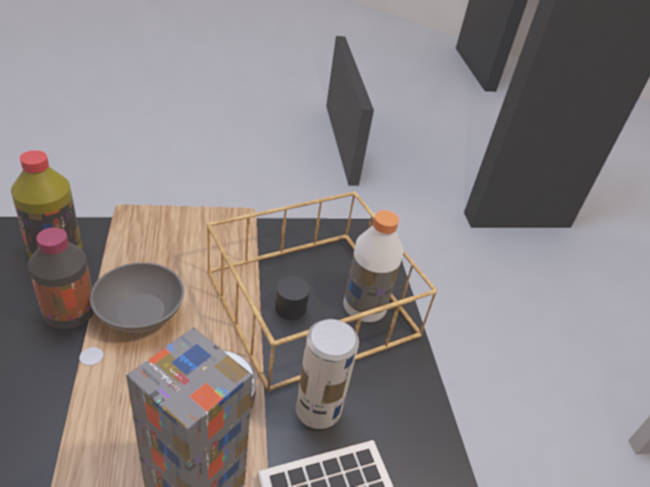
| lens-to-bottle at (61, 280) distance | 67.9 centimetres |
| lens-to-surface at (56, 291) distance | 68.7 centimetres |
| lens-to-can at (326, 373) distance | 59.8 centimetres |
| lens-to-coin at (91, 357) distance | 70.4 centimetres |
